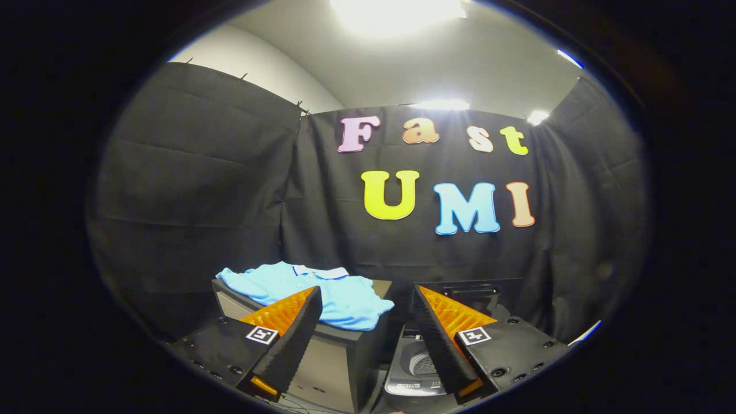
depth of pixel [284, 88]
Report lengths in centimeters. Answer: About 125.4cm from the camera.
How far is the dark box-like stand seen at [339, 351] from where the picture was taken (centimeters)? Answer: Its depth is about 23.1cm.
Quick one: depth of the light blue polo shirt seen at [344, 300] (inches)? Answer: Roughly 12.4in from the viewpoint.
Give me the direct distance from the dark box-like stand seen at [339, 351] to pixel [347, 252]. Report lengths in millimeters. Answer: Looks like 803mm.
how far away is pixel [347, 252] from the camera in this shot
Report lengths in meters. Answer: About 1.029m from the camera.
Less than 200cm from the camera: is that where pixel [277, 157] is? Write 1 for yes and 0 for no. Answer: 1
